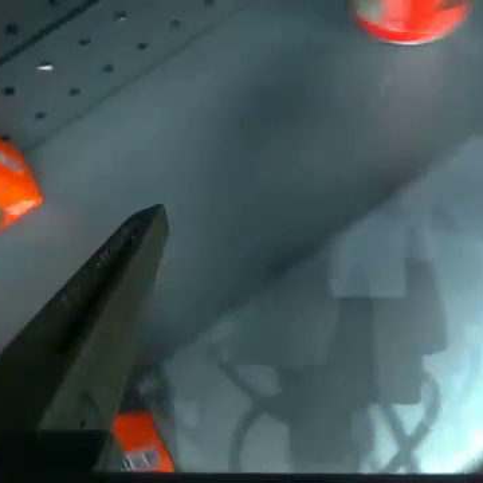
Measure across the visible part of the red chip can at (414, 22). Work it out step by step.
True size ~ 6.0 cm
Edges: (360, 22), (460, 22)
Apparent size = 460 - 360 = 100 px
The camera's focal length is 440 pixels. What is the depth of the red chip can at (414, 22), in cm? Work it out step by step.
Depth = focal length * true size / apparent size = 440 * 6.0 / 100 = 26.4 cm
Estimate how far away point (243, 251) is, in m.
0.240
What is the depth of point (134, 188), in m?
0.261
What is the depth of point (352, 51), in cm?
27.0
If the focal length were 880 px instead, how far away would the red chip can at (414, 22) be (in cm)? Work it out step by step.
Depth = focal length * true size / apparent size = 880 * 6.0 / 100 = 52.8 cm
